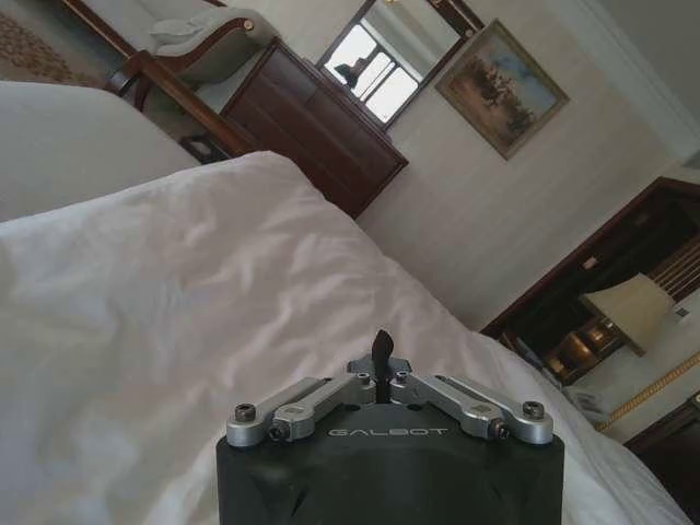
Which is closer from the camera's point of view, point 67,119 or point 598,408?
point 67,119

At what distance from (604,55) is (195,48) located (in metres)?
2.775

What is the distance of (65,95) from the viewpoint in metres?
1.097

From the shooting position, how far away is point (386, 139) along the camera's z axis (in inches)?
112.90

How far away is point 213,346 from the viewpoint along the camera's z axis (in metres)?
0.516

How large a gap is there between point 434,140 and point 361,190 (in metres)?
0.793

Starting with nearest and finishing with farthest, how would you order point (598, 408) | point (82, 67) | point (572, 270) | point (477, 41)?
point (598, 408), point (82, 67), point (477, 41), point (572, 270)

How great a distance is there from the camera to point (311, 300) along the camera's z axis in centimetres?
79.4

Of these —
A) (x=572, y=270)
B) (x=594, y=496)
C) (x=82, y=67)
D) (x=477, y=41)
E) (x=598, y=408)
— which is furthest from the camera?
(x=572, y=270)

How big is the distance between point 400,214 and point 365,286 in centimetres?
250.0

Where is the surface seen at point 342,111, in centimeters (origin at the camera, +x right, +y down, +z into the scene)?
(-6.4, -102.1, 279.0)

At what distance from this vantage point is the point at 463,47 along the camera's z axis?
3.057 metres

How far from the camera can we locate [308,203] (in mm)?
1262

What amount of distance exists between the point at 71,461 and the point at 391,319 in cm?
79.2

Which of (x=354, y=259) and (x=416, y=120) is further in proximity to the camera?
(x=416, y=120)

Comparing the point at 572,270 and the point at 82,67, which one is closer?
the point at 82,67

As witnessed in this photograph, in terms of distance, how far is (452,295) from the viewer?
3704mm

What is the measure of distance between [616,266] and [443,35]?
2165mm

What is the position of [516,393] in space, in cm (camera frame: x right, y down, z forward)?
(52.5, 39.9, 137.4)

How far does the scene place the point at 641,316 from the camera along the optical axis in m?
2.197

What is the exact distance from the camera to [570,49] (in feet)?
9.988

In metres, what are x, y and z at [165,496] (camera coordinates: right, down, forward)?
(-0.150, 0.183, 0.343)

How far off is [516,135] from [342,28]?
4.896 feet
